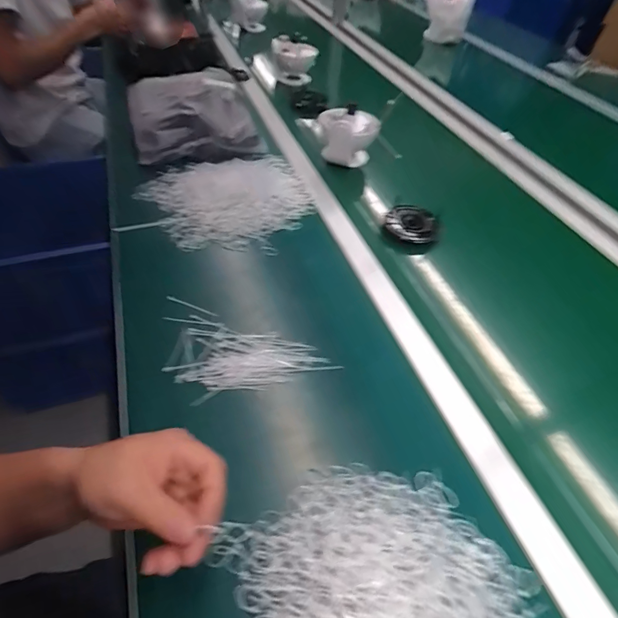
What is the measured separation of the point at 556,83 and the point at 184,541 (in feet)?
5.532

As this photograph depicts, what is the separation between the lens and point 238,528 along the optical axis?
366 millimetres

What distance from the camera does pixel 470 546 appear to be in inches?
14.16

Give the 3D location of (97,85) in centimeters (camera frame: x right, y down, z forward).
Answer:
(-62.4, -66.1, 115.4)

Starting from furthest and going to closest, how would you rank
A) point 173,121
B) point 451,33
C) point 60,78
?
point 451,33
point 60,78
point 173,121

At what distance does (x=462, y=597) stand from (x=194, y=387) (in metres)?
0.331

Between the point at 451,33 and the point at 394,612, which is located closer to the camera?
the point at 394,612

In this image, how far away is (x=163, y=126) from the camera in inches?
30.18

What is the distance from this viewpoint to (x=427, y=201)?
87.0cm

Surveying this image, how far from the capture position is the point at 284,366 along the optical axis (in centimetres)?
48.6

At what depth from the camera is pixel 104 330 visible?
99.8 cm

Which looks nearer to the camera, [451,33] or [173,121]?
[173,121]

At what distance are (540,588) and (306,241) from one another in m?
0.510

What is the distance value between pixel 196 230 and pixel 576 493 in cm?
61.6

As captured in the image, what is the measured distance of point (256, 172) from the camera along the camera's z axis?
77.0cm

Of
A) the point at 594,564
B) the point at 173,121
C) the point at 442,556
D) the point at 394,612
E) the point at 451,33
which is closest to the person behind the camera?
the point at 394,612

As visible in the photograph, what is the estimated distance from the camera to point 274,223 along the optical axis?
2.222ft

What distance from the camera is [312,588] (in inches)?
12.82

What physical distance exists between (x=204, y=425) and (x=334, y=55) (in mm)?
1614

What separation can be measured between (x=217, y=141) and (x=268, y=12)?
0.999 metres

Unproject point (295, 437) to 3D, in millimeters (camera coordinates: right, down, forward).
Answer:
(-15, 143, 435)

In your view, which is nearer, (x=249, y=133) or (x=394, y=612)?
(x=394, y=612)

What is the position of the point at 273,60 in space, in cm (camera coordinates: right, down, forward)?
(-10.7, -74.7, 117.7)
